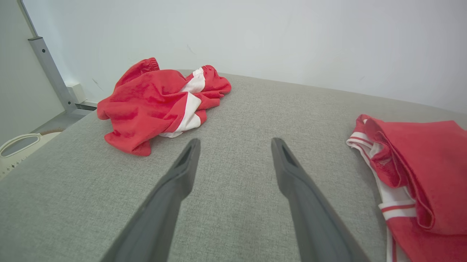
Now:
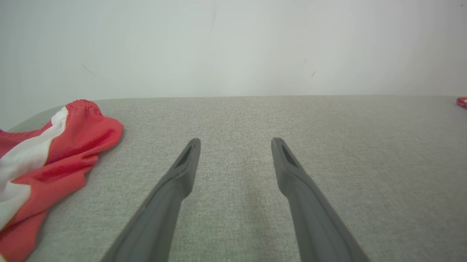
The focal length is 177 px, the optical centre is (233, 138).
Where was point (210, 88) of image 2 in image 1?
[273, 76]
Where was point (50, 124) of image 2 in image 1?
[192, 75]
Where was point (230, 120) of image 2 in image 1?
[293, 93]
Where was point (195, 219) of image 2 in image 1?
[275, 126]
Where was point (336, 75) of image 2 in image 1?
[384, 82]
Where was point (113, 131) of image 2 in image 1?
[227, 85]
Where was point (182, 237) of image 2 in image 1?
[270, 130]
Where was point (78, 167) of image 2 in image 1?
[215, 96]
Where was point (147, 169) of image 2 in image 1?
[248, 105]
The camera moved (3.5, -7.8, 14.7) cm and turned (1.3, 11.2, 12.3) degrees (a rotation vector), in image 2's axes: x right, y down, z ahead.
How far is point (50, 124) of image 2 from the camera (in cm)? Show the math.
Match in image 1: (192, 75)
Lens distortion: too large to triangulate
Depth ≈ 19.8 cm
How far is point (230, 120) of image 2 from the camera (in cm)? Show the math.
Match in image 1: (293, 93)
Lens distortion: small
Without the rotation = (293, 93) rotated by (-1.3, -11.2, -12.3) degrees = (247, 91)
Shift in y = 91 - 120 = -29 px
Pixels from centre = 91 - 138 = -47 px
Depth = (focal length × move down - pixels from centre × move ahead) / shift = (177 × (-7.8) - (-47) × 14.7) / (-29) = (-1380.6 - (-690.9)) / (-29) = -689.7 / (-29) = 23.8 cm
